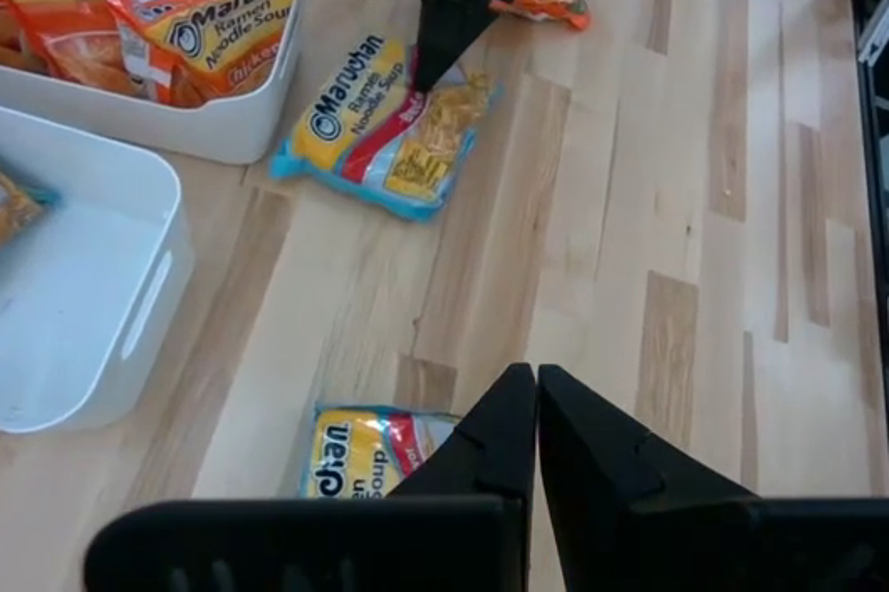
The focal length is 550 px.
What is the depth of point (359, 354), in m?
0.342
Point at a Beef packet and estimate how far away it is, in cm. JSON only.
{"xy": [381, 140], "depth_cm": 36.2}
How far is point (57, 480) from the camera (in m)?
0.277
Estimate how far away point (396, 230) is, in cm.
37.7
